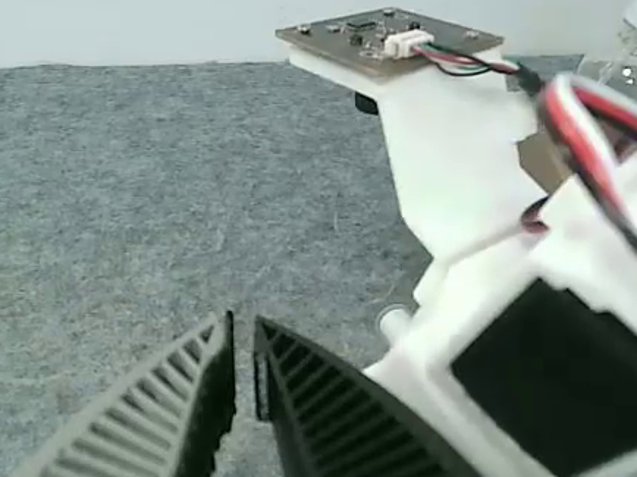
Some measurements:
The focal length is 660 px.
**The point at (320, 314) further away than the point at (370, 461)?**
yep

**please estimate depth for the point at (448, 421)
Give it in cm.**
15.1

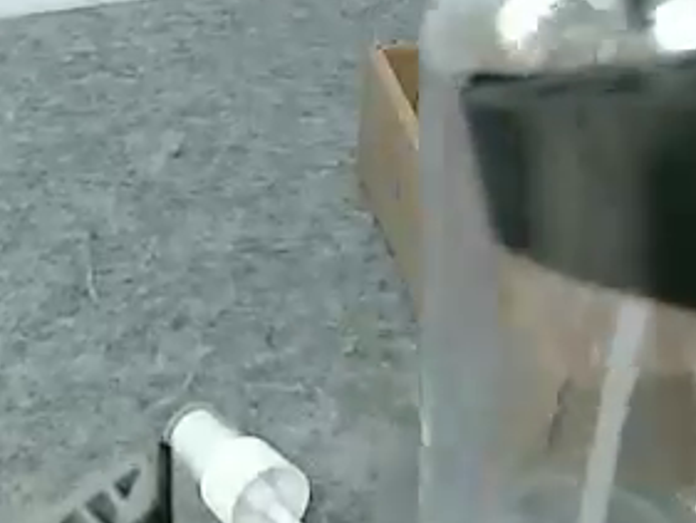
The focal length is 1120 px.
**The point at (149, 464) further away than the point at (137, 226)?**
nope

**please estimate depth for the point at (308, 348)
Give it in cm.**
29.8

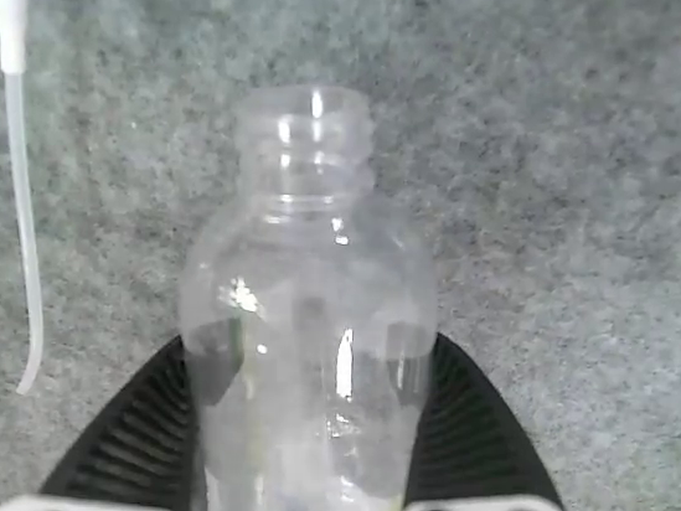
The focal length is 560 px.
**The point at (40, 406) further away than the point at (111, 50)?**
yep

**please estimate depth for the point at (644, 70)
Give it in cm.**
12.1

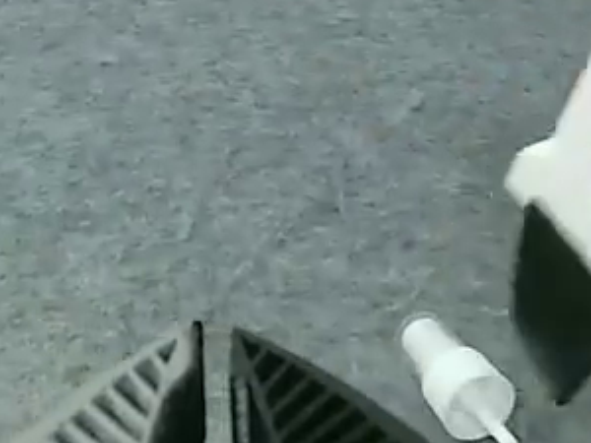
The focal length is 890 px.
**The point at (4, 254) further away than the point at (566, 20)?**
nope

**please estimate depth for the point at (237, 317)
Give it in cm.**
36.5

